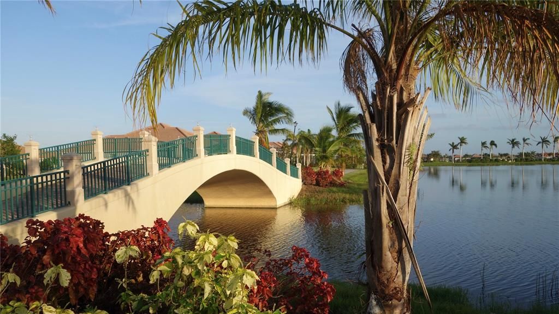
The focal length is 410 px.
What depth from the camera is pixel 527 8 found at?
3578 millimetres

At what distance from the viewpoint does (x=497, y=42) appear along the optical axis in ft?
13.4

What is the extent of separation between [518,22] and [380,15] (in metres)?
1.59

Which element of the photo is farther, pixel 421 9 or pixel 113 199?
pixel 113 199

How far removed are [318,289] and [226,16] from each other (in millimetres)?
3384

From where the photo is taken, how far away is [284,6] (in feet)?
14.7

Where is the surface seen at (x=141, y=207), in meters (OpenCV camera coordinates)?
(-3.46, 1.27, 10.30)

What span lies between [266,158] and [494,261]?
1264cm

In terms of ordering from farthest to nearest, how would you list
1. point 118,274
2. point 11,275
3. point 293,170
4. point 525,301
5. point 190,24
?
point 293,170 → point 525,301 → point 118,274 → point 190,24 → point 11,275

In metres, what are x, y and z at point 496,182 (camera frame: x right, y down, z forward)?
(18.66, 2.21, 35.41)

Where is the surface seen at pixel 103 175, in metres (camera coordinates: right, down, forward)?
(-3.75, 0.40, 8.78)

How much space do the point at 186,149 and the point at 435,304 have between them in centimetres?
927

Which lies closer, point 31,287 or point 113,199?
point 31,287

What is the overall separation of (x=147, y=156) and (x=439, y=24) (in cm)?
853

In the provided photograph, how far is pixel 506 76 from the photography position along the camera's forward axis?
3822mm

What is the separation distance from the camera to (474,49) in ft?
13.3

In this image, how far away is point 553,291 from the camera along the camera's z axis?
8.39 meters

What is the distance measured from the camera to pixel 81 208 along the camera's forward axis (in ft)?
25.4

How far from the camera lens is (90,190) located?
8.30 metres

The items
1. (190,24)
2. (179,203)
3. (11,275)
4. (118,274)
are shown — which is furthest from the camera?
(179,203)

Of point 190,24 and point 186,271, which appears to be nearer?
point 186,271

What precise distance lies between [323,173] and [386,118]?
22864 mm

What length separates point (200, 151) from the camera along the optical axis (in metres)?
14.4
